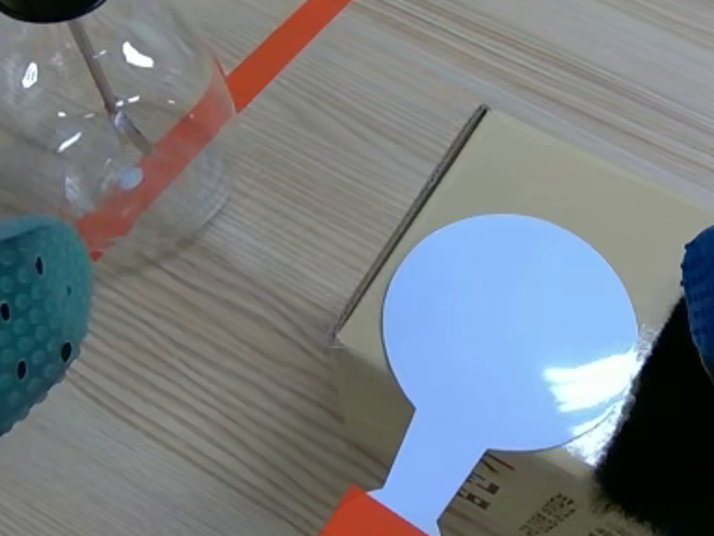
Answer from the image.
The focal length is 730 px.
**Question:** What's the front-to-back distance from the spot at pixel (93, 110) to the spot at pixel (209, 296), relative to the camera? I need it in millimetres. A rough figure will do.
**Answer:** About 63mm

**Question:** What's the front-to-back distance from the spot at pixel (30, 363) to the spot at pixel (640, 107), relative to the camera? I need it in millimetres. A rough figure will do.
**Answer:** About 256mm

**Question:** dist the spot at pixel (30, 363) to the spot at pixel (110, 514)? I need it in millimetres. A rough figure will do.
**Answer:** About 204mm

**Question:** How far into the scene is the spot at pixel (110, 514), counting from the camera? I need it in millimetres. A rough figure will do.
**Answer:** About 288mm

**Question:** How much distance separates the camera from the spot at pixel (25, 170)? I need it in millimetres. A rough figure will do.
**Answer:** About 283mm

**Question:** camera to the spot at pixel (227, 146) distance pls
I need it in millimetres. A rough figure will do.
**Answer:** About 324mm

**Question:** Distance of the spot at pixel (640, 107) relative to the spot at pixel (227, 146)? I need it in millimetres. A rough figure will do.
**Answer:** About 209mm

